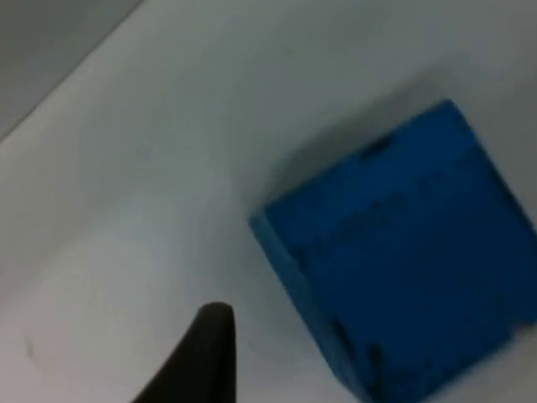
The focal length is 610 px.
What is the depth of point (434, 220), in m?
0.125
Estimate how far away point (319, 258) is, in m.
0.123
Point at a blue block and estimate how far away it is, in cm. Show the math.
Location: (411, 263)
Endpoints: (345, 158), (473, 363)
Span in pixels = sqrt((473 - 345)**2 + (363 - 158)**2) = 242 px
Actual span ~ 4.8 cm
Distance from the camera = focal length * actual span / span in pixels = 610 * 4.8 / 242 = 12.1 cm
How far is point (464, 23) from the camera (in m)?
0.183
